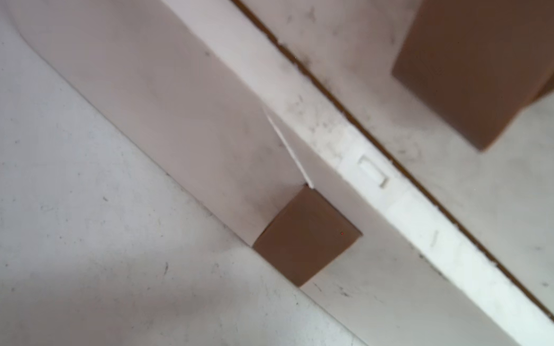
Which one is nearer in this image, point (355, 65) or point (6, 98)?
point (355, 65)

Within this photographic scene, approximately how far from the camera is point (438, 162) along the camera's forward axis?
7.7cm

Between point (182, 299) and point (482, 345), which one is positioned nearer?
point (482, 345)

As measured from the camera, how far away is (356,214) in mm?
87

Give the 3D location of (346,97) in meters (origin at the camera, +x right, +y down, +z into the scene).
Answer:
(0.016, -0.016, 0.082)

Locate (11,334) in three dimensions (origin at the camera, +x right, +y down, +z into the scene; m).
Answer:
(-0.079, 0.046, 0.114)

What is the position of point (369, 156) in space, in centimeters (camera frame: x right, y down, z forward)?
(2.3, -0.3, 8.4)

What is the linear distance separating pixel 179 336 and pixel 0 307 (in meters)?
0.052

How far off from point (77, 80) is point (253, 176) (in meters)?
0.078

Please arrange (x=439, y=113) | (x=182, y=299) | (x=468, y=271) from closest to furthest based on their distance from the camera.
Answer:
1. (x=439, y=113)
2. (x=468, y=271)
3. (x=182, y=299)

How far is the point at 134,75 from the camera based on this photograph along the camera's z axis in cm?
11.1

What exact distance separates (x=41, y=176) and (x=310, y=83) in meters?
0.102

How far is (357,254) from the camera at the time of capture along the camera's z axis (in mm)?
99

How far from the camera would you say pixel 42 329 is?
116 millimetres

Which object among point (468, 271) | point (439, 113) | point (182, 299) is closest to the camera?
point (439, 113)

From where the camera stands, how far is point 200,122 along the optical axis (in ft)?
0.347

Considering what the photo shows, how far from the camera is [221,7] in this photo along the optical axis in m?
0.085

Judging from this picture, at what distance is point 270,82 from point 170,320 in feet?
0.293

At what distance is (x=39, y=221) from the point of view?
12.8 cm

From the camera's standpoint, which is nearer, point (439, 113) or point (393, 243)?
point (439, 113)

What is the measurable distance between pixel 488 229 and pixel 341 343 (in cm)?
8.9

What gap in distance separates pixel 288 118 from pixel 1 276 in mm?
103

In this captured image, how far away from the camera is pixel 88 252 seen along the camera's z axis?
0.129 m
